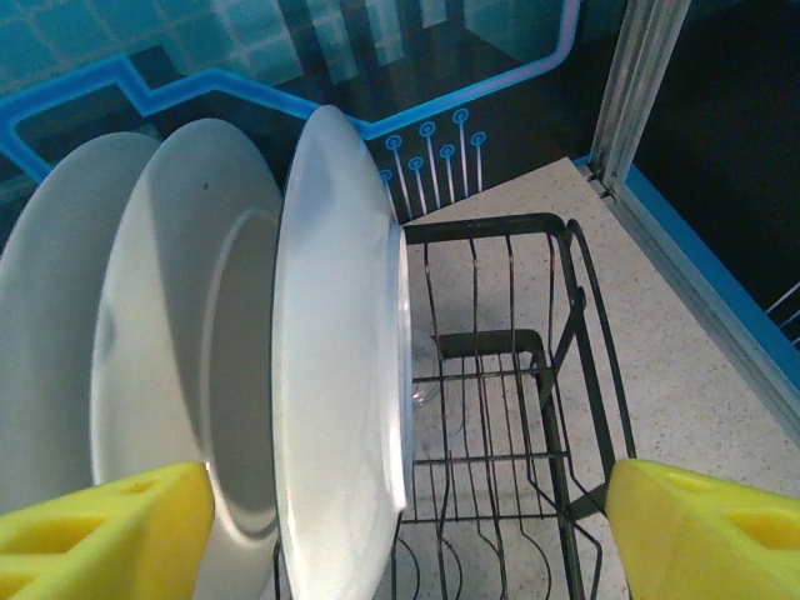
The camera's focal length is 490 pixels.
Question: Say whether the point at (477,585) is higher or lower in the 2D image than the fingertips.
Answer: lower

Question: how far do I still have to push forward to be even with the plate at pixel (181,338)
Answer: 1.9 in

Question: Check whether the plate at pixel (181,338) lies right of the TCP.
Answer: no

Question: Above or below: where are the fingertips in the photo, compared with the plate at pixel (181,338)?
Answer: below

